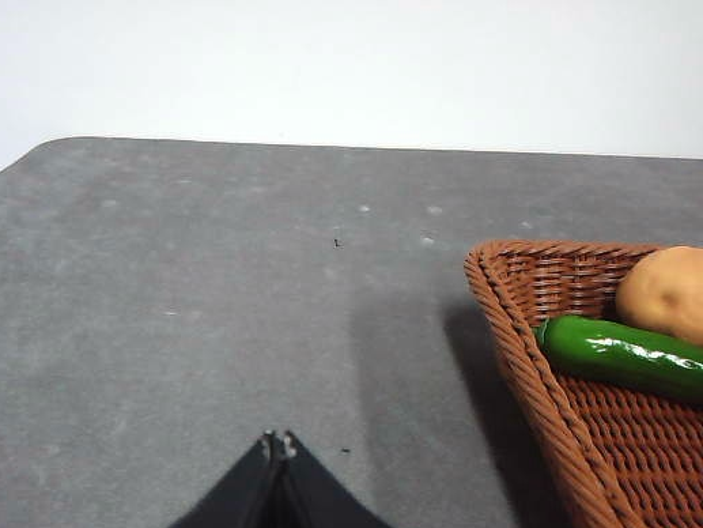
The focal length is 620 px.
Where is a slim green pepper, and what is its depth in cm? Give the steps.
Location: (622, 354)
Edge pixels: (614, 384), (628, 327)
Size in the image = √((628 − 614)² + (384 − 327)²) = 59 px
Physical size ≈ 3.1 cm
Depth = focal length × physical size / size in the image = 620 × 3.1 / 59 = 32.6 cm
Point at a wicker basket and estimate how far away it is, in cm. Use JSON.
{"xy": [594, 464], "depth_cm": 21.9}
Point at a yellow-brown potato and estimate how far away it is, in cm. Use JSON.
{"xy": [669, 291], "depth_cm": 32.5}
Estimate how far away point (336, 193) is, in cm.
61.9
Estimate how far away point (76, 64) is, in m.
0.715
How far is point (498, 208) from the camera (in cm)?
59.0
